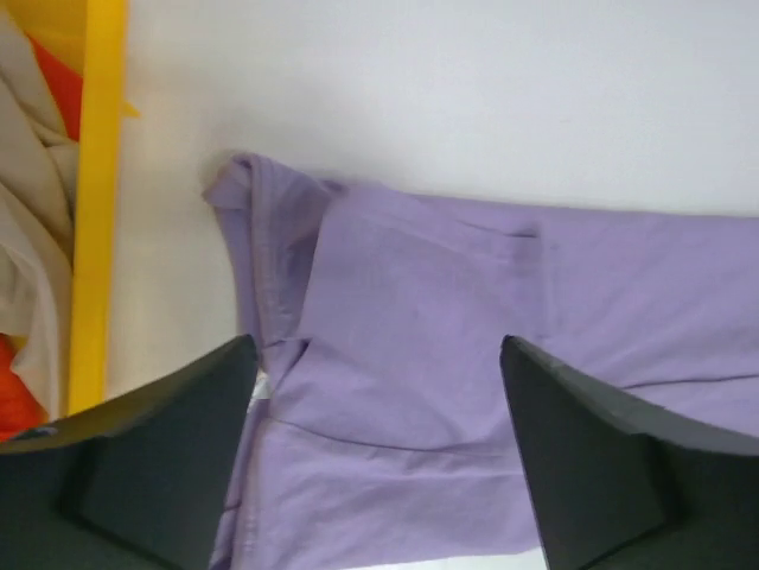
Distance from the fingertips to the cloth at (38,157): 0.157 m.
